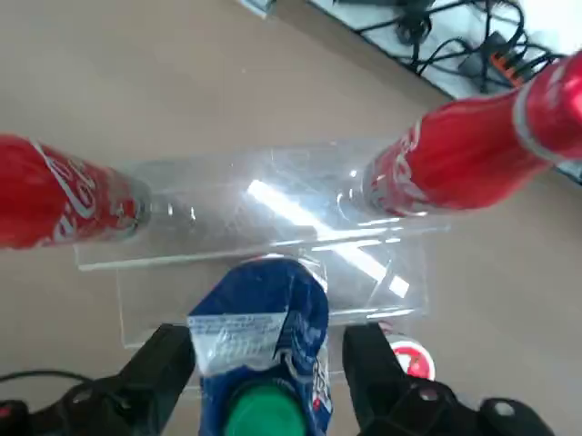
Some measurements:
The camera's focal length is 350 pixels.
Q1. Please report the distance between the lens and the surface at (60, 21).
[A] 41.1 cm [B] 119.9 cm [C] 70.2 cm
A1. A

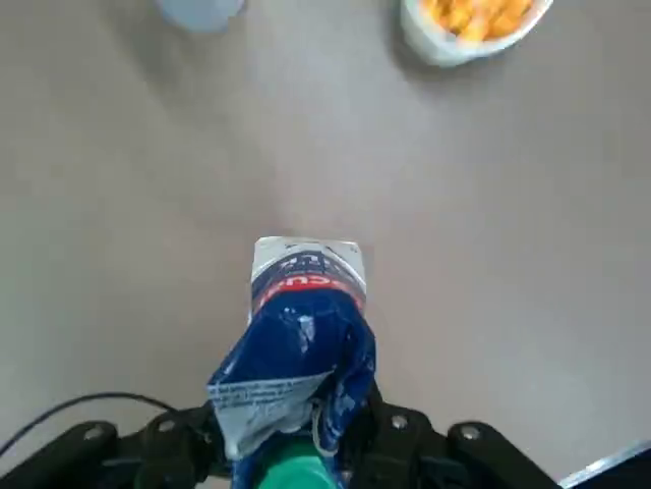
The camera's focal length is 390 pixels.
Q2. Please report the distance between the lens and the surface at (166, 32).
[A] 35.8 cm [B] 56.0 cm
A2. A

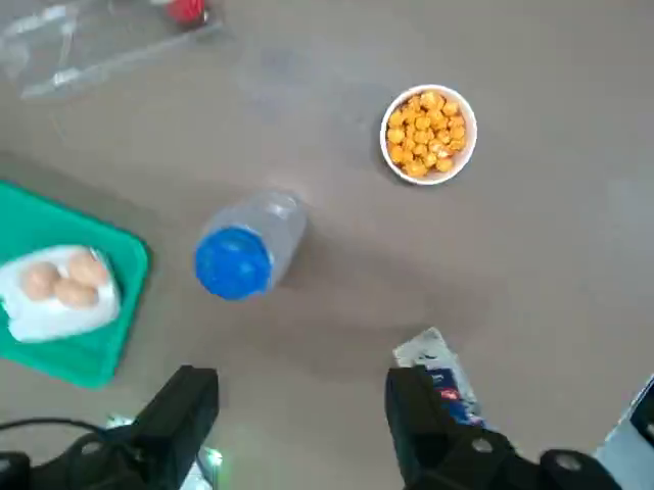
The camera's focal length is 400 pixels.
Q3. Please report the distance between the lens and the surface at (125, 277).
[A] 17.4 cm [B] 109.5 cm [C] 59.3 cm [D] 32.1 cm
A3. C

